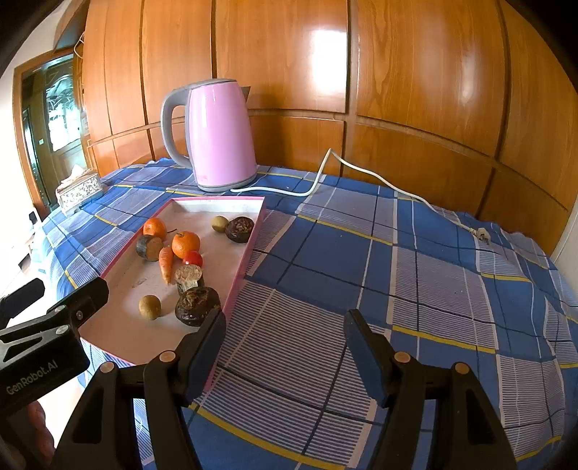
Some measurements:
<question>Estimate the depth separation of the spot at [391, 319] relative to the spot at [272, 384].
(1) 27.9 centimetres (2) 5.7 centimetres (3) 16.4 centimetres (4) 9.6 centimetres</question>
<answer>(2) 5.7 centimetres</answer>
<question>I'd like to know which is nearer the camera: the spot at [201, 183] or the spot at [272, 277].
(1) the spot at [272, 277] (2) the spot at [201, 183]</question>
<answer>(1) the spot at [272, 277]</answer>
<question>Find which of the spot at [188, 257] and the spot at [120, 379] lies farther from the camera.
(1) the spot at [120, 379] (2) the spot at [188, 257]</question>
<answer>(2) the spot at [188, 257]</answer>
